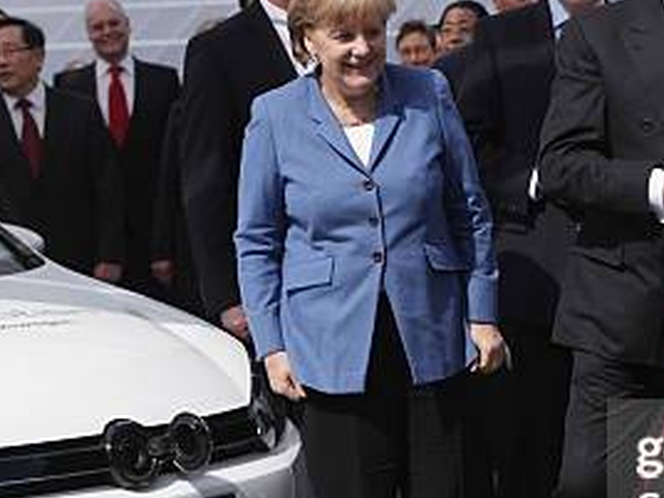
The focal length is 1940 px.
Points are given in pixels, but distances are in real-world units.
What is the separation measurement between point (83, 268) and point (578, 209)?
13.8 feet

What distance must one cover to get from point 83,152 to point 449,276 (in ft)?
12.2

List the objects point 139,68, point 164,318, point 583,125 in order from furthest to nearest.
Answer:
point 139,68, point 164,318, point 583,125

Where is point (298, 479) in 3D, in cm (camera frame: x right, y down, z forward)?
(-9, 63, 530)

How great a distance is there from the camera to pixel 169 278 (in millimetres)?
8375

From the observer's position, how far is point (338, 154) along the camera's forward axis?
5005mm

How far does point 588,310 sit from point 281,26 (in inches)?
63.6

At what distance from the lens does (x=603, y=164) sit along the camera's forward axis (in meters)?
4.58

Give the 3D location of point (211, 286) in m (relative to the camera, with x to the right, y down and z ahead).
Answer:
(-0.35, 0.11, 5.73)

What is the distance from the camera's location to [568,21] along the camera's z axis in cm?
507

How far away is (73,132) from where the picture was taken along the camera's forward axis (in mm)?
8479

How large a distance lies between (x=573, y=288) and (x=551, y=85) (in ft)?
2.32

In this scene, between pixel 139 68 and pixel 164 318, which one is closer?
pixel 164 318

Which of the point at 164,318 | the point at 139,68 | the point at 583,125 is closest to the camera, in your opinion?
the point at 583,125

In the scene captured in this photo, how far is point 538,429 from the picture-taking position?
556cm

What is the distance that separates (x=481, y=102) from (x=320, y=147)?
0.73 m

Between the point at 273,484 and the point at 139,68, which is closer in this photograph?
the point at 273,484

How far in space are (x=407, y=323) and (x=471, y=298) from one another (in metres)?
0.21

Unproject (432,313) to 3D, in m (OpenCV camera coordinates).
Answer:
(0.26, 0.17, 5.01)

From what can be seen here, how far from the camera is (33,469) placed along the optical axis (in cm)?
469

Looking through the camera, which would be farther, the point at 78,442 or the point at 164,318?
the point at 164,318

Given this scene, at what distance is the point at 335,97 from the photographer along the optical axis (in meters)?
5.09

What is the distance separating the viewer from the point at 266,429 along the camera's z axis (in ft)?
17.6
